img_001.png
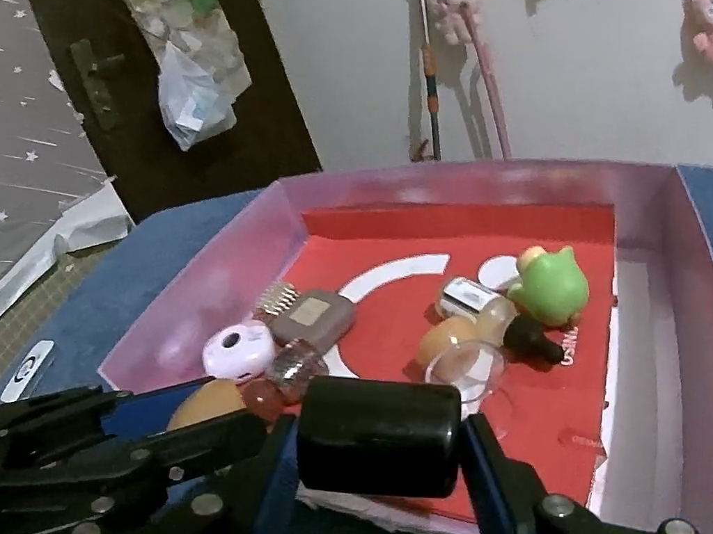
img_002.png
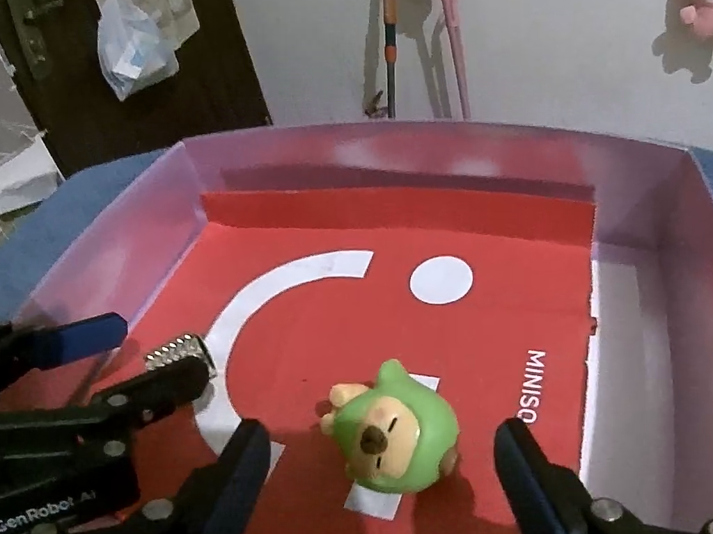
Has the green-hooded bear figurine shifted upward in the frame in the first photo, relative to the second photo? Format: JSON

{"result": "yes"}

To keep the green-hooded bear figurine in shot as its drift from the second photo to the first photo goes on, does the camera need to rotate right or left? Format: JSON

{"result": "right"}

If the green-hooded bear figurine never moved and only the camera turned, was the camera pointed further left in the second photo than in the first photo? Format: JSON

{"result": "no"}

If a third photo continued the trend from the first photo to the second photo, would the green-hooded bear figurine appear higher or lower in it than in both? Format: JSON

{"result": "lower"}

